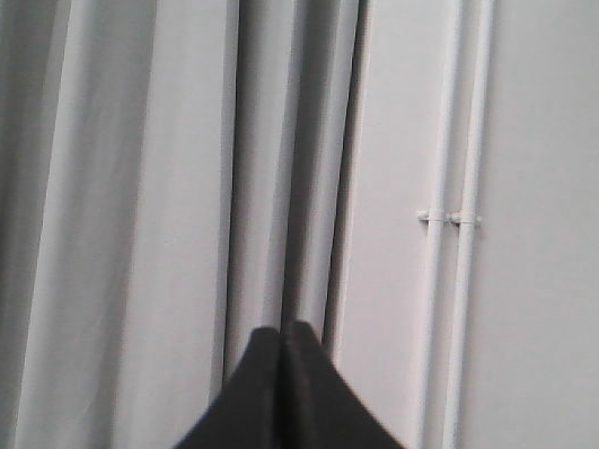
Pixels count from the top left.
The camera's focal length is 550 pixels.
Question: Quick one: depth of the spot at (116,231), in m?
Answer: 0.713 m

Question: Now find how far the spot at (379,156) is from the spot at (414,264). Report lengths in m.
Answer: 0.159 m

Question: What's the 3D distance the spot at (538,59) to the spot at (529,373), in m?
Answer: 0.460 m

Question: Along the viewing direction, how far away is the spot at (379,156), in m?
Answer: 0.771 m

